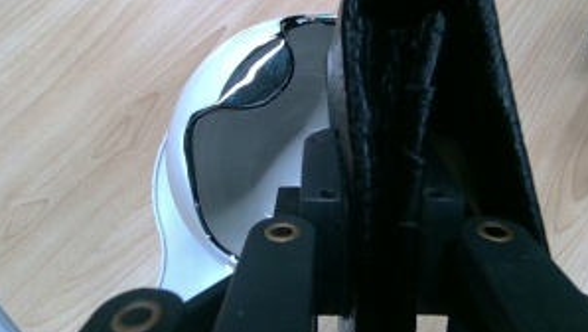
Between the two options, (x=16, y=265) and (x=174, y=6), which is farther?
(x=174, y=6)

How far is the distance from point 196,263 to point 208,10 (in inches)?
7.45

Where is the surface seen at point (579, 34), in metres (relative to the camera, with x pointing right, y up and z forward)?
(0.226, 0.104, 0.319)

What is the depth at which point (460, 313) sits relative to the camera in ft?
0.242

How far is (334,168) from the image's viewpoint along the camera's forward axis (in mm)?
91

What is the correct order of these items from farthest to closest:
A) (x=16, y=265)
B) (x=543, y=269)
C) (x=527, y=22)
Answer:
(x=527, y=22)
(x=16, y=265)
(x=543, y=269)

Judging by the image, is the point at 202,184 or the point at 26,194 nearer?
the point at 202,184

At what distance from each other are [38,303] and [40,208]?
57 mm

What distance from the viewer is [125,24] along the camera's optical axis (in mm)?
324

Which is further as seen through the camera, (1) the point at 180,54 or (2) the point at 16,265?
(1) the point at 180,54

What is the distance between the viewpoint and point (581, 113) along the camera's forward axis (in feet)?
0.979

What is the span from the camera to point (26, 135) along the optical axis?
298mm

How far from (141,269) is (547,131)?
0.949 ft

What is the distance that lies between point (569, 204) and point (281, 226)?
0.276 metres

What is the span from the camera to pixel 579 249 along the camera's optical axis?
0.882ft

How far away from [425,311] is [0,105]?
12.83 inches

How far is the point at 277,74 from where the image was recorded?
7.06 inches

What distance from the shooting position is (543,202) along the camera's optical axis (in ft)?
0.912

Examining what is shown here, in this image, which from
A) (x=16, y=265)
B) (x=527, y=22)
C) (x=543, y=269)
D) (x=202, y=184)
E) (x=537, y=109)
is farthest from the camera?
(x=527, y=22)

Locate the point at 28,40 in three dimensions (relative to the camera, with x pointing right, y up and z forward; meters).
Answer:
(-0.195, 0.093, 0.321)

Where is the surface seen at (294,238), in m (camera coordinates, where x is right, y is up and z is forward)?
(0.000, -0.012, 0.073)

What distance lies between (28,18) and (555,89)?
399mm

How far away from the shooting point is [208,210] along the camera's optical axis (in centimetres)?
18.5
